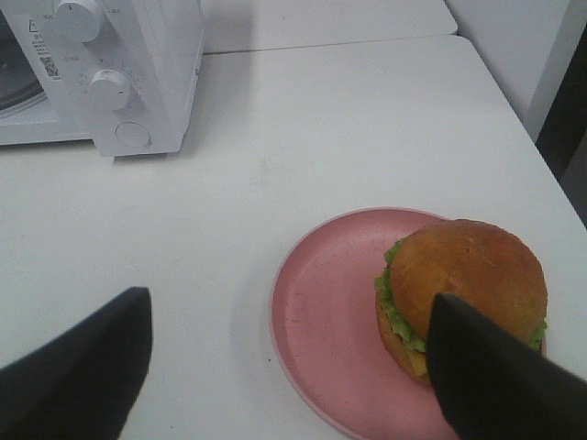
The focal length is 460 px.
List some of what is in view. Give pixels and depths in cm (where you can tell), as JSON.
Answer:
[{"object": "round pink plate", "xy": [326, 313], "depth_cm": 37.0}, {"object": "burger", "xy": [464, 291]}]

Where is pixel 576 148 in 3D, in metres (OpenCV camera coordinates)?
(0.700, -0.134, 1.146)

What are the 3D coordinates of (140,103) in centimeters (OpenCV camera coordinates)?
(-15.8, -10.3, 47.6)

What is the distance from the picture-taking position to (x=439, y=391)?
11.1 centimetres

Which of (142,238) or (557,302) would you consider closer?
(557,302)

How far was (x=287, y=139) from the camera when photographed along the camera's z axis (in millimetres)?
547

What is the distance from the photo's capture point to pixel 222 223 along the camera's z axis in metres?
0.468

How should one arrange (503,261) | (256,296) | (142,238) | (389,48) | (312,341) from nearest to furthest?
(503,261), (312,341), (256,296), (142,238), (389,48)

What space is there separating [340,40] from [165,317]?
0.650m

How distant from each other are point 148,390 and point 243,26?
73.0cm

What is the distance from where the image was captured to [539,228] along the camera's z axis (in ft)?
1.405

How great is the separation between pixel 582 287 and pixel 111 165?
1.626 feet

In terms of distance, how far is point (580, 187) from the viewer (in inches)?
46.28

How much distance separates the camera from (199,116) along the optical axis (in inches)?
23.38

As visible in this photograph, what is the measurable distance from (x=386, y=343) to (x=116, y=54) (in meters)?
0.352

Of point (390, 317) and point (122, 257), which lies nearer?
point (390, 317)

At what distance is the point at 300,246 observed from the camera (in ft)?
1.301

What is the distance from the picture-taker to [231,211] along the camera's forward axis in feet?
1.568
